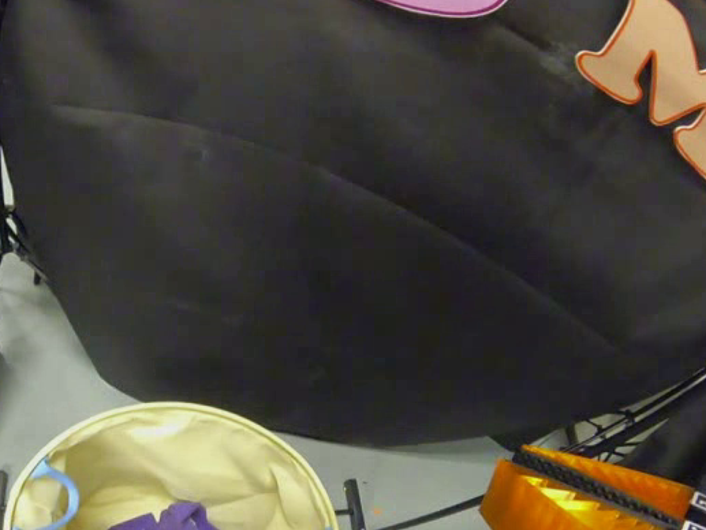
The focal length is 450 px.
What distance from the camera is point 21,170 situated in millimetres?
440

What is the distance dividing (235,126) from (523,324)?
52.3 centimetres

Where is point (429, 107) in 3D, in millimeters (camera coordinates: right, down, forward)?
(100, -210, 481)

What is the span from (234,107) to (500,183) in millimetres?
334

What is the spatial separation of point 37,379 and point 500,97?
28.47 inches

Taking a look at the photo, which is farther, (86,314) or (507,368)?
(507,368)

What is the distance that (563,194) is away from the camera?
55.3 centimetres

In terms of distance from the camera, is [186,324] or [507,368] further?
[507,368]

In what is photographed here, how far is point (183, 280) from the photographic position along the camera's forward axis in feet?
1.82

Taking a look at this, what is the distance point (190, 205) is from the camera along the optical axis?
501mm

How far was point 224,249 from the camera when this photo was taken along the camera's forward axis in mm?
540

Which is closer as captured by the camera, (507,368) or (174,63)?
(174,63)

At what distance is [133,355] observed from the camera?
1.994 ft

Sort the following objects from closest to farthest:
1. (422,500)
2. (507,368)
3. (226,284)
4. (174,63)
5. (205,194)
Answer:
(174,63)
(205,194)
(226,284)
(507,368)
(422,500)

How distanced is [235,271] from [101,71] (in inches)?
13.39

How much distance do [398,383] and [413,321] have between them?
15.0 cm

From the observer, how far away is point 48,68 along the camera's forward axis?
1.253 feet

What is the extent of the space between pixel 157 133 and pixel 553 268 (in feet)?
1.86

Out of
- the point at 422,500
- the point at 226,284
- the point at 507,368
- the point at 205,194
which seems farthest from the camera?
the point at 422,500

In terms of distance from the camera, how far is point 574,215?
0.57 metres

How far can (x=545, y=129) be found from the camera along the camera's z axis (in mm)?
493

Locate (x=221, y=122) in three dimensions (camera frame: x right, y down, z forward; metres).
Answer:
(-0.136, -0.192, 0.467)

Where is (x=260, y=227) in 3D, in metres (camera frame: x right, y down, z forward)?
(-0.112, -0.054, 0.533)
